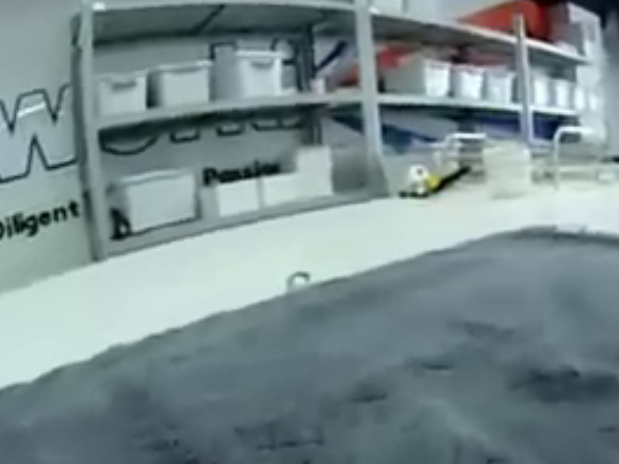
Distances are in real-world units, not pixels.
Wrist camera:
1. The spot at pixel (296, 120) to the spot at pixel (162, 418), how far?
The distance is about 3.11 m.
2. The spot at pixel (169, 83) to the spot at pixel (165, 101), how far?
The distance is about 0.09 m.
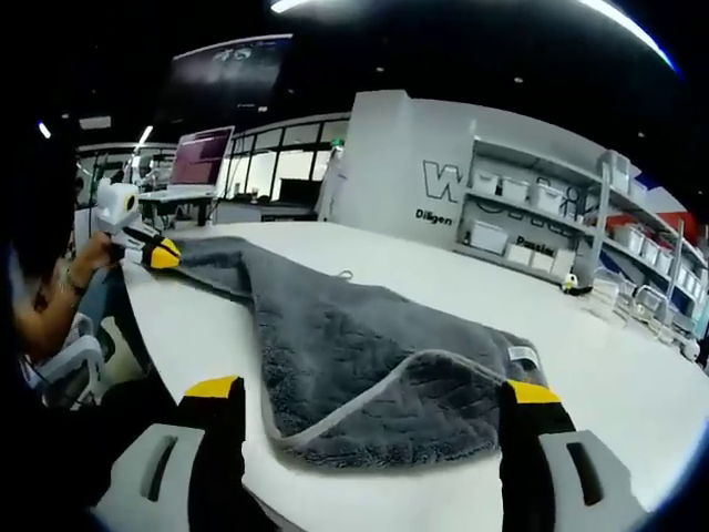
3. The spot at pixel (214, 227) to the spot at pixel (271, 252), how far?
The distance is about 0.42 m.
4. The spot at pixel (504, 121) to the spot at pixel (245, 152), how far?
The distance is about 5.40 m.
